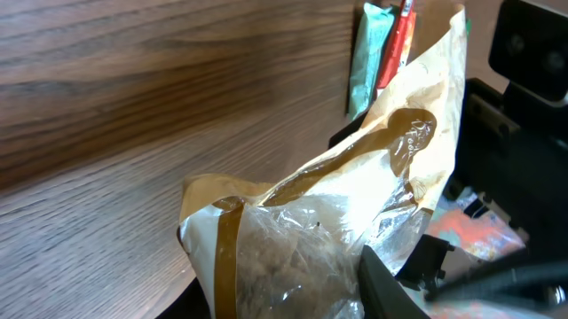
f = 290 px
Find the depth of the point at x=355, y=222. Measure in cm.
Roughly 9.3 centimeters.
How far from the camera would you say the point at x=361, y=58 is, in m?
Roughly 0.311 meters.
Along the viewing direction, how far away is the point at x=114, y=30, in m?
Roughly 0.127 meters.
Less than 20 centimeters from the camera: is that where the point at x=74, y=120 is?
Yes.
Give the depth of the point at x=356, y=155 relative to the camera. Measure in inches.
Roughly 4.2 inches.
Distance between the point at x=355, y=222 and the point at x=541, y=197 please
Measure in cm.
Roughly 11.7 centimeters.
